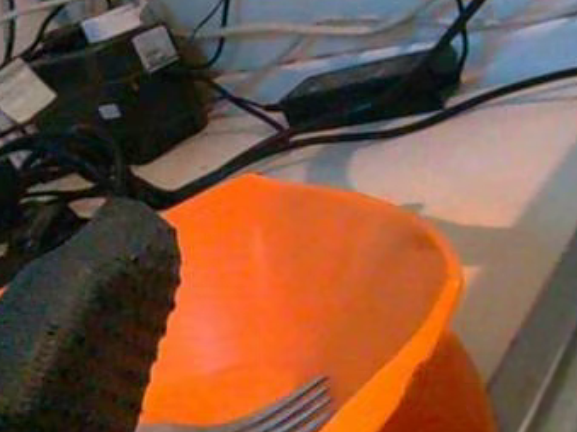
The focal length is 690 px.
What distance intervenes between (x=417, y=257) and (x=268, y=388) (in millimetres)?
83

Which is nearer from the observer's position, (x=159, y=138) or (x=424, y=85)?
(x=424, y=85)

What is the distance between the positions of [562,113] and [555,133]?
26 millimetres

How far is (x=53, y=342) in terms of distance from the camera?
2.75 inches

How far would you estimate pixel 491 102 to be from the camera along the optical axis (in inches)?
17.17

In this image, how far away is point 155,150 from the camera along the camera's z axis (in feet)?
1.95

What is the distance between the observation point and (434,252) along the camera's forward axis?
184 mm

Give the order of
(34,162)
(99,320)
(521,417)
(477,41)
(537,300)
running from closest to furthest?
(99,320), (521,417), (537,300), (477,41), (34,162)

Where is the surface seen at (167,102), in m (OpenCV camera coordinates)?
(-0.106, -0.101, 0.605)

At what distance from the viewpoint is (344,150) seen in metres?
0.46

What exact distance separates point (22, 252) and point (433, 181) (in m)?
0.27

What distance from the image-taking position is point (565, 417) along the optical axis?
0.20 metres

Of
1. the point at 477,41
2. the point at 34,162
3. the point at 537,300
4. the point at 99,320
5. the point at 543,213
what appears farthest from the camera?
the point at 34,162

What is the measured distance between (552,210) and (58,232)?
325 millimetres

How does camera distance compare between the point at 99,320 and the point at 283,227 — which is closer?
the point at 99,320

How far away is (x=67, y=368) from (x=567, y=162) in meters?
0.32

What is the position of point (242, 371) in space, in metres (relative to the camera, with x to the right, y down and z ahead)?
(-0.017, 0.057, 0.258)

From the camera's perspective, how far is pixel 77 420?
71 mm

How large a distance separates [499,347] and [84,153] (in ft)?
1.24

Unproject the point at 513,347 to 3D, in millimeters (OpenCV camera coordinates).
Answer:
(76, 45, 228)

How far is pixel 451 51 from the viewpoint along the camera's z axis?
459 millimetres

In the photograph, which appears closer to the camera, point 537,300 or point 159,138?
point 537,300

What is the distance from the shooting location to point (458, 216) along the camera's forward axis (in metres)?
0.33
